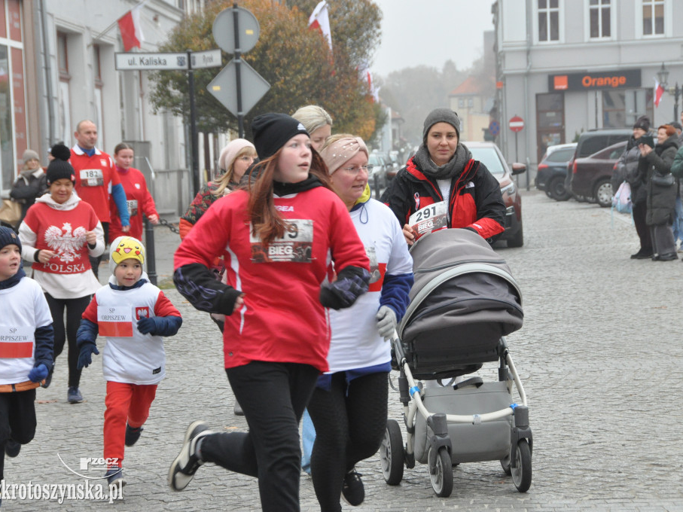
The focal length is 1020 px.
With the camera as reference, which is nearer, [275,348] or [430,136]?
[275,348]

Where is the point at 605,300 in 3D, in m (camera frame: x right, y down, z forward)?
(2.91, 0.49, 11.31)

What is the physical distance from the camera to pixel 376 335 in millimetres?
4270

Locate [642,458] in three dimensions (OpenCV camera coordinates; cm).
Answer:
(157, 106, 534)

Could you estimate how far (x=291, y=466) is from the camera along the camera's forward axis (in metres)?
3.66

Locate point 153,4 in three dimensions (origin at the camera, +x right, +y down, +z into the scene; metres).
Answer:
(-5.41, -7.26, 29.48)

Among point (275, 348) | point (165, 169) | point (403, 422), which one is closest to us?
point (275, 348)

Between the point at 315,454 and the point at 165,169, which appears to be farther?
the point at 165,169

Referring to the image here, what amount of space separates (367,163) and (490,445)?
1.48 metres

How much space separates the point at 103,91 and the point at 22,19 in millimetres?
5939

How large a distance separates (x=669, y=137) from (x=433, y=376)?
10787 millimetres

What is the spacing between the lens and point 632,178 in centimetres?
1534

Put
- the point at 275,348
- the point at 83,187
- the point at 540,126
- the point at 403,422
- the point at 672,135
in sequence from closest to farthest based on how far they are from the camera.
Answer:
the point at 275,348 < the point at 403,422 < the point at 83,187 < the point at 672,135 < the point at 540,126

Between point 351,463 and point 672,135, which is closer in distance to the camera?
point 351,463

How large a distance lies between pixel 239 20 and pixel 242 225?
8290 mm

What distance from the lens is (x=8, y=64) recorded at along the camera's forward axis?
18509 mm

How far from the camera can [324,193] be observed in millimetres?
3891

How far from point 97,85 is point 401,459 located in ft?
70.0

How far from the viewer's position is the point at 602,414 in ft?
20.8

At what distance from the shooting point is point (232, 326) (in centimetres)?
377

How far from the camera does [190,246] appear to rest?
148 inches

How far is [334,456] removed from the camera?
4105 millimetres

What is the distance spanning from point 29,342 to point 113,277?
0.66m
